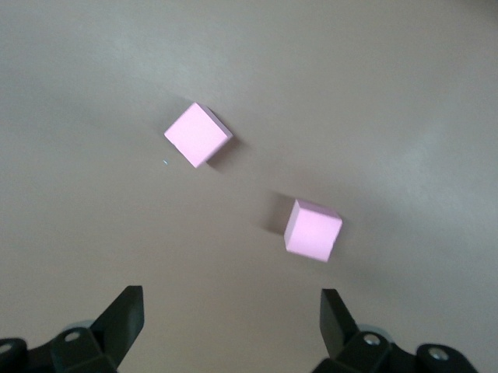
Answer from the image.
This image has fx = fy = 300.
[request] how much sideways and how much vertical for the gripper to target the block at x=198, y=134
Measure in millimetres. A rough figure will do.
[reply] left by 59, up by 114
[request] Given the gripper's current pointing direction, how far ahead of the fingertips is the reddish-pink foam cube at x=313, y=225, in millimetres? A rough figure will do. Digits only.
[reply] 242
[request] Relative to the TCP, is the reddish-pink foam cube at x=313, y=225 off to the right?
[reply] Yes
